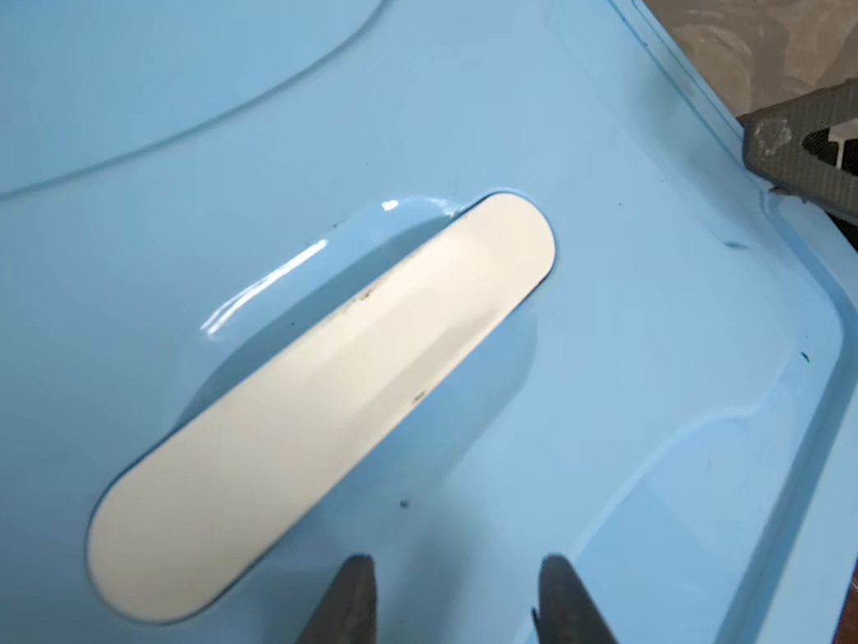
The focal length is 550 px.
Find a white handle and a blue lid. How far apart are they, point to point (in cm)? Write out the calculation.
White handle: pixel (194, 513), depth ≈ 9.0 cm
Blue lid: pixel (35, 108), depth ≈ 10.3 cm
Difference across the image ≈ 7.4 cm
Depth difference = 10.3 − 9.0 = 1.3 cm
Distance = √(difference across the image² + depth difference²) = √(7.4² + 1.3²) = 7.5 cm
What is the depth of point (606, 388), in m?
0.136
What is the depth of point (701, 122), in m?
0.196
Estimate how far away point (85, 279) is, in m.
0.097
